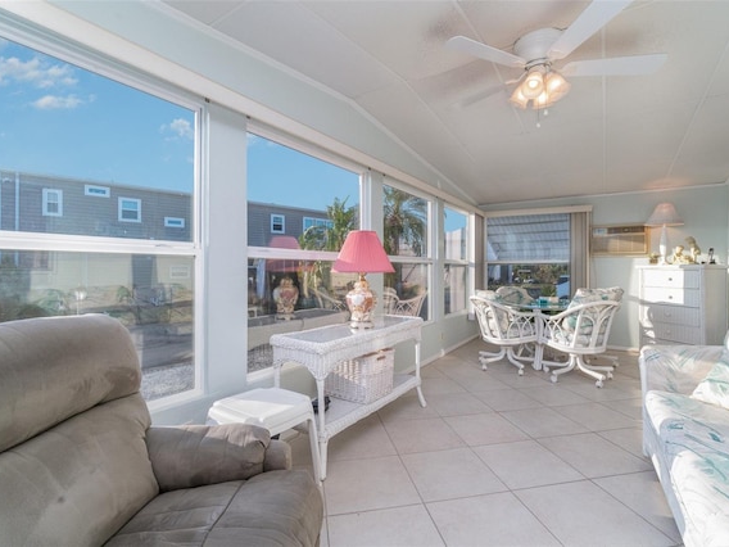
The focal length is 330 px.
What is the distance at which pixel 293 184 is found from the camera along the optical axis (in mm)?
2482

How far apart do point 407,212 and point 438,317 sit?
1424mm

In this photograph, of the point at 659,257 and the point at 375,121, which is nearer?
the point at 375,121

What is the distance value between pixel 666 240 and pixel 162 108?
5.61 m

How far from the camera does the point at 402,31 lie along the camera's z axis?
1898mm

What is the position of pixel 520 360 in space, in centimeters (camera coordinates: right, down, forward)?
(188, 104, 393)

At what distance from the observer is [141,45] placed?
157 cm

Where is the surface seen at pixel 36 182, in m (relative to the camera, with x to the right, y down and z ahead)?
(-1.34, -0.37, 1.42)

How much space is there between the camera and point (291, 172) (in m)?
2.47

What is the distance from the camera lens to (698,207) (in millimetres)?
4160

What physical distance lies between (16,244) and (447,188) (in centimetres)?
420

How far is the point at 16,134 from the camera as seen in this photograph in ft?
4.47

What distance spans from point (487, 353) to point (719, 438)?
2.76m

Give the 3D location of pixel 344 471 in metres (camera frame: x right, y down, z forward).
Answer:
(-0.11, 1.14, 1.92)

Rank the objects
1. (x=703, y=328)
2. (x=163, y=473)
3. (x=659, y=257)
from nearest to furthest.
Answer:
(x=163, y=473) → (x=703, y=328) → (x=659, y=257)

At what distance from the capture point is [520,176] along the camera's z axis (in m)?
4.30

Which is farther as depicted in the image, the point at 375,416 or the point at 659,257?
the point at 659,257

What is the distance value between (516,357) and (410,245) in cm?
185

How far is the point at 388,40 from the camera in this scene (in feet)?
6.49

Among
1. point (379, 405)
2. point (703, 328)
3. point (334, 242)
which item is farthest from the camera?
point (703, 328)

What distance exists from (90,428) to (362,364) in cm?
148

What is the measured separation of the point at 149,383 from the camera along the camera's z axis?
1756mm

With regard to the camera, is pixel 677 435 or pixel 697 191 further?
pixel 697 191
